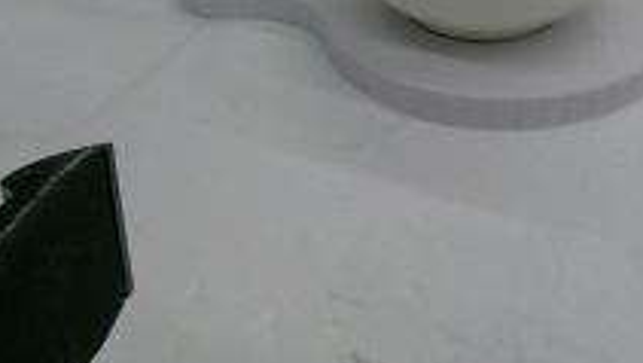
Query: Estimate the distance from the camera to the spot at pixel (251,306). In cm, please.
Result: 21.0 centimeters
Query: camera to the spot at pixel (190,334) longer than camera to the spot at pixel (620,86)?
Result: Nope
Query: The spot at pixel (19,263) and the spot at pixel (464,199): which is further from the camera?
Result: The spot at pixel (464,199)
